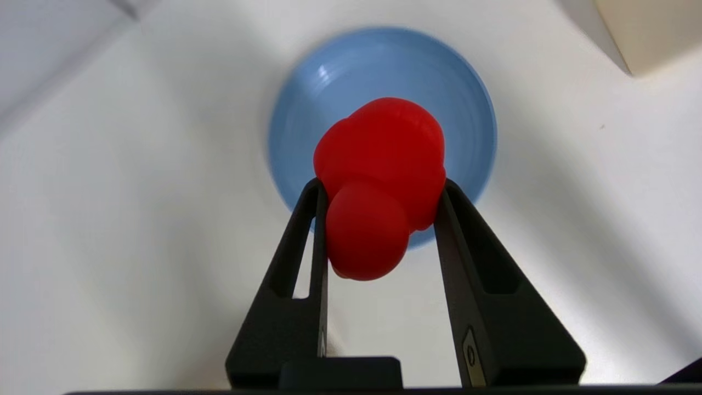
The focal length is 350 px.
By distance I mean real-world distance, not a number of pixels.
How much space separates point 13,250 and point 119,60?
0.780 feet

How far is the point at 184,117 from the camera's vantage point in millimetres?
364

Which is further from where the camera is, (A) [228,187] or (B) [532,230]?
(A) [228,187]

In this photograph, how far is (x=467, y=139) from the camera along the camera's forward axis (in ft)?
1.039

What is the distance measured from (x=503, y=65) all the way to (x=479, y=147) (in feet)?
0.272

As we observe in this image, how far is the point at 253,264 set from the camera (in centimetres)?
34.5

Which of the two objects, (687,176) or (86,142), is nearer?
(687,176)

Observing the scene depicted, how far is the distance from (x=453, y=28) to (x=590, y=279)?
10.14 inches

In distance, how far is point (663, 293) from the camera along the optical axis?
294mm

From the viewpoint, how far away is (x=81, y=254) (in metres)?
0.372

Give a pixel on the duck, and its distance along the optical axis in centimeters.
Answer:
[381, 175], 10.0 centimeters

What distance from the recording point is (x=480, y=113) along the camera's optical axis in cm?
30.7

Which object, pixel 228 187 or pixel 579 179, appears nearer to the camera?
pixel 579 179

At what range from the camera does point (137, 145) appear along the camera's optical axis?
37.0cm

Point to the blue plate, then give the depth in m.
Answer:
[471,104], 0.311 m

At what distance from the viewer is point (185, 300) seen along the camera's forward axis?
353 millimetres

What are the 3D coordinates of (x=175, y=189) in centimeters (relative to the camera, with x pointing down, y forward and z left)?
(-1.3, 36.1, 18.6)

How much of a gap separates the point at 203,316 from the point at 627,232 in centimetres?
39.7

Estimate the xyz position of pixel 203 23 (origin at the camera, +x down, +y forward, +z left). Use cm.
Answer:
(-18.7, 36.7, 16.0)
